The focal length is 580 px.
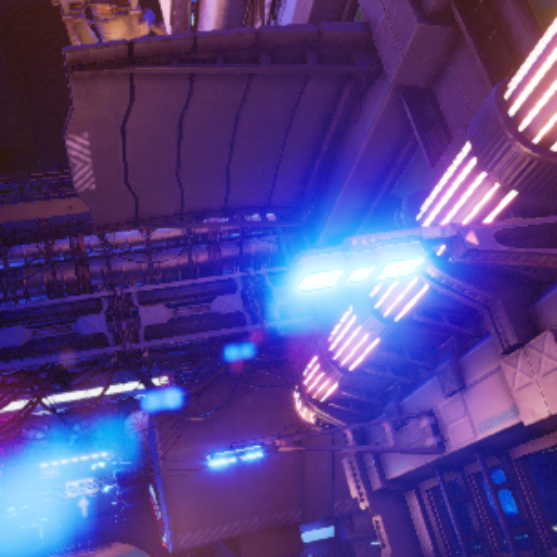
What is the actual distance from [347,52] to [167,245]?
13.8 meters

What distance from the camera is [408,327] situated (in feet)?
25.5

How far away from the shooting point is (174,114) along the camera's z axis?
29.9 feet

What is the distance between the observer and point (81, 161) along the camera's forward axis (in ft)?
30.4

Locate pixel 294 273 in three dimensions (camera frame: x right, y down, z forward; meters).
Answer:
(0.07, -0.01, 3.22)

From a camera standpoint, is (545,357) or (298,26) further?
(298,26)

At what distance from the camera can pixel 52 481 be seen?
48.3 m

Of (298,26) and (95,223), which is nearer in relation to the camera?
(298,26)

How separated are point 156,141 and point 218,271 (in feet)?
43.8

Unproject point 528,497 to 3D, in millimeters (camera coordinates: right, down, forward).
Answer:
(3106, 2792, 7441)

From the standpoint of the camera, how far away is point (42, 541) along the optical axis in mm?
42165

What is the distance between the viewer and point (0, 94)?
75.1 m

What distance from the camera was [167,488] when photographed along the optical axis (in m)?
22.0

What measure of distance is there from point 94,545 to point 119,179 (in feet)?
171

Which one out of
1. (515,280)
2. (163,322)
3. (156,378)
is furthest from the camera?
(156,378)

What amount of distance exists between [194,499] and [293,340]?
7.63m

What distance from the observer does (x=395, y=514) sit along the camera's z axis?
10.1m

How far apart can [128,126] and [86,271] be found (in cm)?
1313

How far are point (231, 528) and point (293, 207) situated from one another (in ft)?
55.4

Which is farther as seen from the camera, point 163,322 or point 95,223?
point 163,322

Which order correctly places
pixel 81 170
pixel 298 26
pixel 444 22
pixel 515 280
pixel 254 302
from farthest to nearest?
pixel 254 302, pixel 81 170, pixel 298 26, pixel 444 22, pixel 515 280

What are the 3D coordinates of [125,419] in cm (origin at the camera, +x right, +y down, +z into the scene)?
(-1544, 1409, 5554)

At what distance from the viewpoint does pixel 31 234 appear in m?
19.8
